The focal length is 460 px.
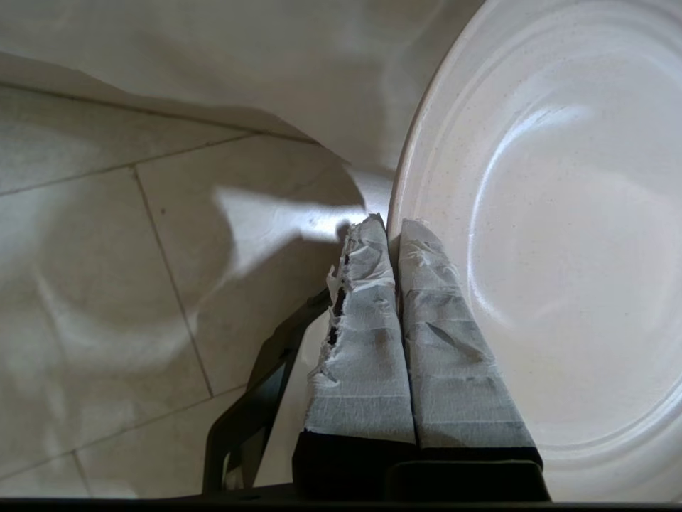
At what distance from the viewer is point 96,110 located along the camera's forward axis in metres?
0.573

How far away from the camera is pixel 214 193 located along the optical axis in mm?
625

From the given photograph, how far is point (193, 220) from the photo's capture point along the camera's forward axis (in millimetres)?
619

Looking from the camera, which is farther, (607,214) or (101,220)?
(101,220)

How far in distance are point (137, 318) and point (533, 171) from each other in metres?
0.570

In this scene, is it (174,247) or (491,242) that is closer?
(491,242)

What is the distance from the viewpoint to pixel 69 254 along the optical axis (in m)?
0.577

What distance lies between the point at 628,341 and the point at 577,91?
0.319 ft

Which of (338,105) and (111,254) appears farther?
(111,254)

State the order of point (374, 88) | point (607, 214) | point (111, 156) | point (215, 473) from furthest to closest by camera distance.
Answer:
point (111, 156)
point (215, 473)
point (374, 88)
point (607, 214)

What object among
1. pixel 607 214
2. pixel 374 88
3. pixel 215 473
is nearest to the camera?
pixel 607 214

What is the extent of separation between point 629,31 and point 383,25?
0.444 ft

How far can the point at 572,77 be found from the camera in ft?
0.488

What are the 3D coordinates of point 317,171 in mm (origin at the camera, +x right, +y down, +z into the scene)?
(-33, -121, 665)

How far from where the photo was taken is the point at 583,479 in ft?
0.555

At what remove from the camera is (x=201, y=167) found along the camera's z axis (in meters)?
0.616

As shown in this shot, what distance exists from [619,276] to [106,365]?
60.6 cm

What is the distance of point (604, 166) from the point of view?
161 millimetres

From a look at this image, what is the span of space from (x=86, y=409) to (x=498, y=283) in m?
0.607

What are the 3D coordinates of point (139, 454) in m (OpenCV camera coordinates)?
(-0.268, 0.264, 0.616)

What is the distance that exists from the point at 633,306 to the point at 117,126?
59.3 centimetres

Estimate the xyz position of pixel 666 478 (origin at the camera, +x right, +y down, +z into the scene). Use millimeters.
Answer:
(124, 85, 170)

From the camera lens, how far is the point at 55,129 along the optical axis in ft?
1.842
